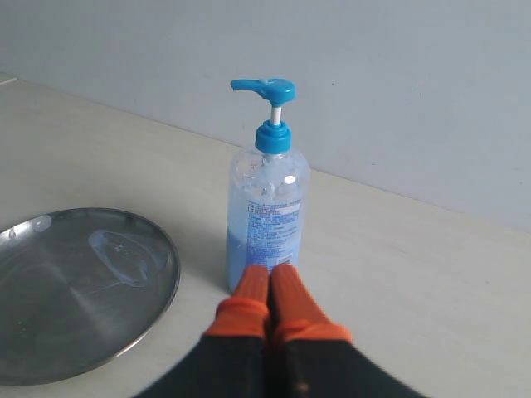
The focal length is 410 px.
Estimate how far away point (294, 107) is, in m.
0.70
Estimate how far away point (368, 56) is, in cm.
60.8
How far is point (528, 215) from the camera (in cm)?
62.3
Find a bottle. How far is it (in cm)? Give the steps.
Location: (270, 173)
Opposite edges: (229, 183), (307, 185)
Size in the image = sqrt((307 - 229)^2 + (185 - 183)^2) = 78 px
Physical size: about 8.1 cm
Depth = focal length * physical size / size in the image = 410 * 8.1 / 78 = 42.6 cm
